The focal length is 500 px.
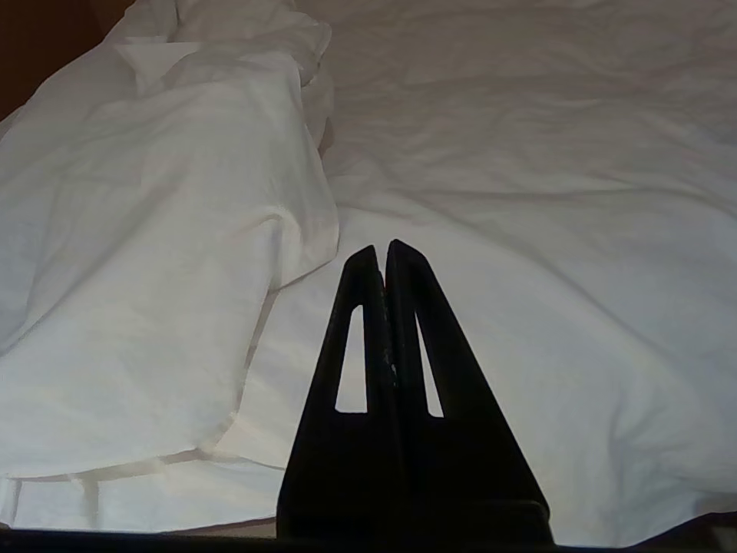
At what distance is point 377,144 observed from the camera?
0.518 m

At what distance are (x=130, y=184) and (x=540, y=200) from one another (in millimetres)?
327

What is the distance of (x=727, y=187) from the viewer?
0.440 meters

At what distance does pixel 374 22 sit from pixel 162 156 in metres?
0.606

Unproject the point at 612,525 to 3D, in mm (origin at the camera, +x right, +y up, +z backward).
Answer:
(202, -206, -417)

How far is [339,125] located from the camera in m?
0.558

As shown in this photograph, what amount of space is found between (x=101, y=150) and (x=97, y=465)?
0.240 m

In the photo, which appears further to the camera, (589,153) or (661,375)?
(589,153)

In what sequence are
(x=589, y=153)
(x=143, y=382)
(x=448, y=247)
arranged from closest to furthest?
(x=143, y=382), (x=448, y=247), (x=589, y=153)

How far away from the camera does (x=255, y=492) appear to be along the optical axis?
17.13 inches

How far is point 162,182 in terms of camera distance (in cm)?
33.2

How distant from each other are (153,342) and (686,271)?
399mm

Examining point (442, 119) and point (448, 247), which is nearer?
point (448, 247)

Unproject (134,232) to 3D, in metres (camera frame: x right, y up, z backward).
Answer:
(-0.158, 0.030, -0.328)

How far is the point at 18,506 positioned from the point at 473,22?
2.745 ft

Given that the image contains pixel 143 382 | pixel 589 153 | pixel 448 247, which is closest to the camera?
pixel 143 382

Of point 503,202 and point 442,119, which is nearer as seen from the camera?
point 503,202

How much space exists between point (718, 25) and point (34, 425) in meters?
0.892

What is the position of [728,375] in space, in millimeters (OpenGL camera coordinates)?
(262, -72, -373)

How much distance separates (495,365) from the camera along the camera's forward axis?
14.77 inches

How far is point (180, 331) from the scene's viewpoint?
13.57 inches

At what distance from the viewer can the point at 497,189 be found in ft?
1.479

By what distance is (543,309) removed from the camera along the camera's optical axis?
378 mm
